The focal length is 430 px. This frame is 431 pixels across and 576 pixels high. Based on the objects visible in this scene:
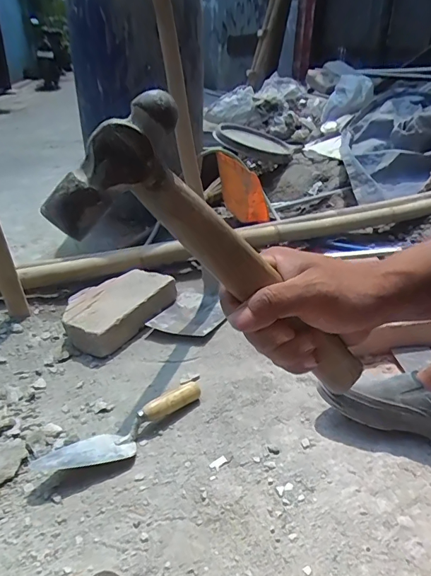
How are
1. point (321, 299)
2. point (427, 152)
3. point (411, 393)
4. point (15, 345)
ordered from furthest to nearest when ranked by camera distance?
point (427, 152) > point (15, 345) > point (411, 393) > point (321, 299)

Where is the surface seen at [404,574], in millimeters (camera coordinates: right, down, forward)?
(214, 325, 486)

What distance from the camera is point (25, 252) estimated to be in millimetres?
1590

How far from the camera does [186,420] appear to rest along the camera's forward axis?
76.9 cm

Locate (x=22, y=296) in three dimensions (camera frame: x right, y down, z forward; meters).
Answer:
(-0.545, 0.023, 1.211)

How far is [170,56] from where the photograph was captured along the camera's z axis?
0.852 metres

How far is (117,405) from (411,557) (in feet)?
1.762

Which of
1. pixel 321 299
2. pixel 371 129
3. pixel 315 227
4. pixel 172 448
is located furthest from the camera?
pixel 371 129

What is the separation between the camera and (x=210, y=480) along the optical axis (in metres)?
0.642

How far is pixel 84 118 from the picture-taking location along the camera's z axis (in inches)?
60.79

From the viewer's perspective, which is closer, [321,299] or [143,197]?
[143,197]

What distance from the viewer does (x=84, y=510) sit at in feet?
1.973

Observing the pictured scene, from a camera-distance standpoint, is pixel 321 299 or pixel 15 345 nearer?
pixel 321 299

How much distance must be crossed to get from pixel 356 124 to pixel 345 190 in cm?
59.9

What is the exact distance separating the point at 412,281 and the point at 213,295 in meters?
0.914

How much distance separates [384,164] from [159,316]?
138.9cm

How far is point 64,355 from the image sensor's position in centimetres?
101.0

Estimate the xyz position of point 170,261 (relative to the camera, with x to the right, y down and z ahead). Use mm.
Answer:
(-142, -84, 1358)

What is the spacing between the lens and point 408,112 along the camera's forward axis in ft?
7.650

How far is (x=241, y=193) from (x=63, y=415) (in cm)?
113.6

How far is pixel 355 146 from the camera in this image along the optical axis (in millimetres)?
2086

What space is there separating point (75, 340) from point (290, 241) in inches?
32.27
